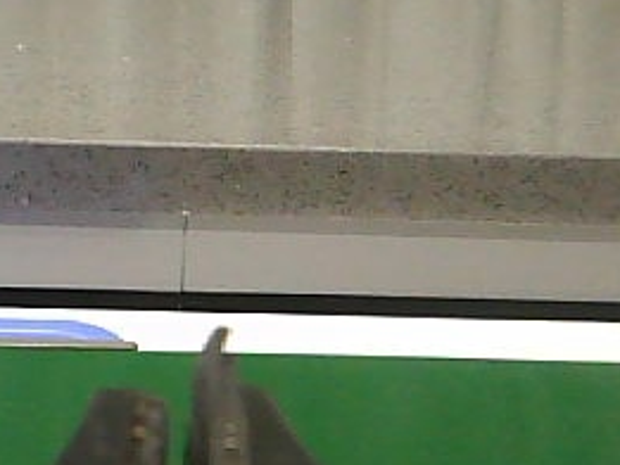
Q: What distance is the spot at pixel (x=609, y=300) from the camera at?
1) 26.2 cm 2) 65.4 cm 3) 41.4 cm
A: 2) 65.4 cm
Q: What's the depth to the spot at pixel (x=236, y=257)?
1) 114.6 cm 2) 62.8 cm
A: 2) 62.8 cm
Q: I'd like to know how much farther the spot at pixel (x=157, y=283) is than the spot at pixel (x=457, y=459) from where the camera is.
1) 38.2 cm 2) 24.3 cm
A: 2) 24.3 cm
